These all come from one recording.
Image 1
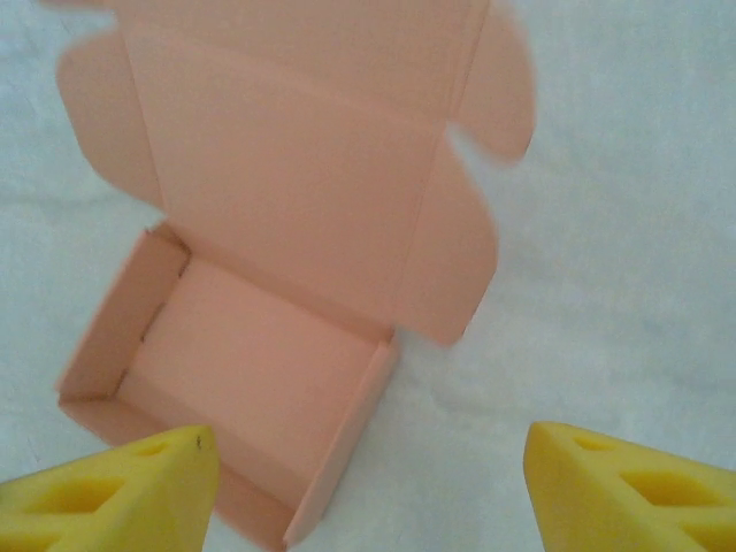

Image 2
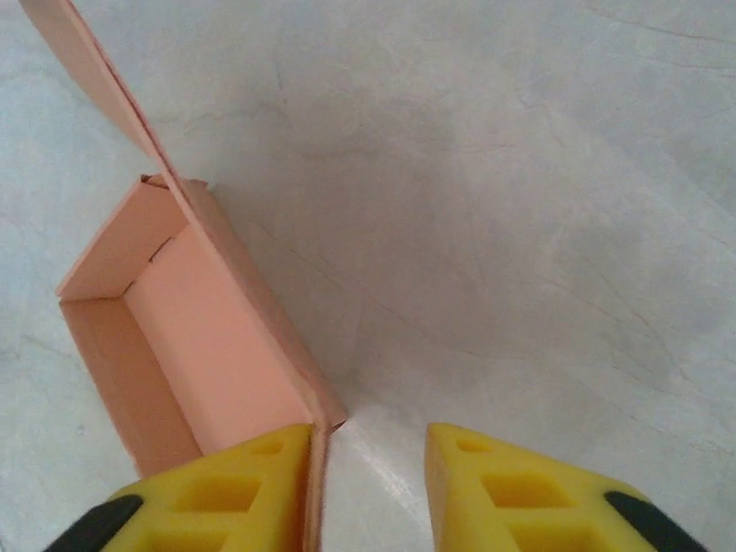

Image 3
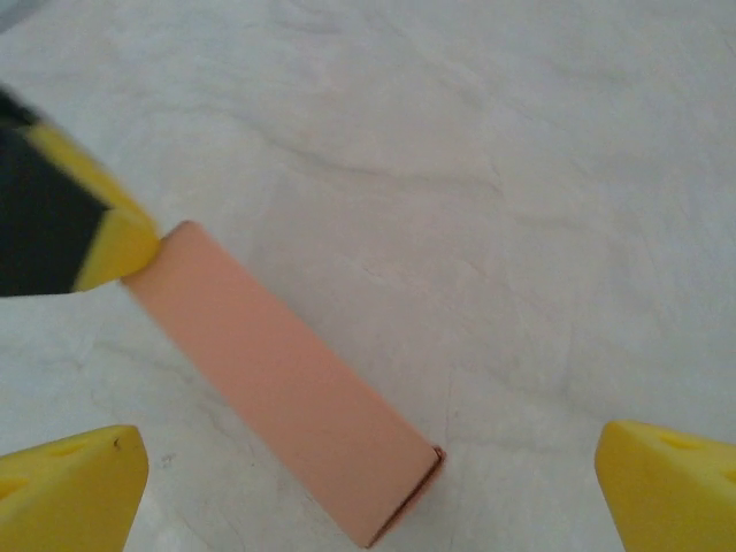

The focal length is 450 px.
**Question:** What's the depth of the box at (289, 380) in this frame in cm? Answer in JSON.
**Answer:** {"estimate_cm": 17}

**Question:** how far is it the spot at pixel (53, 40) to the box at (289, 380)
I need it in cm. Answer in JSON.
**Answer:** {"estimate_cm": 46}

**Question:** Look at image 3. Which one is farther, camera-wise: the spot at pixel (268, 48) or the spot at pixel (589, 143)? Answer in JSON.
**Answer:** {"estimate": "spot at pixel (268, 48)"}

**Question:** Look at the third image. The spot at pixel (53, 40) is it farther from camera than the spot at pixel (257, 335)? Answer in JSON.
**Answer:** {"estimate": true}

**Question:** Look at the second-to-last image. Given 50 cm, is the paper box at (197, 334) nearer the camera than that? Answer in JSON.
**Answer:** {"estimate": true}

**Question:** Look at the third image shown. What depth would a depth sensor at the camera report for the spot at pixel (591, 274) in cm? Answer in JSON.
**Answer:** {"estimate_cm": 28}

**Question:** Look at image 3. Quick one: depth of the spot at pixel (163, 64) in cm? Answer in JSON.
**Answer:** {"estimate_cm": 40}

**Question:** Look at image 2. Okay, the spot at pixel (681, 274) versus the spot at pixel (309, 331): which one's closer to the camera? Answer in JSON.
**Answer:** {"estimate": "spot at pixel (681, 274)"}

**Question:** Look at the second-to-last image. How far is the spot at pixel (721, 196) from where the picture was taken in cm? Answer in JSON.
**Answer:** {"estimate_cm": 15}

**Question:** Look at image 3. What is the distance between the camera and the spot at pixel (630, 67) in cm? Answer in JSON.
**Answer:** {"estimate_cm": 34}

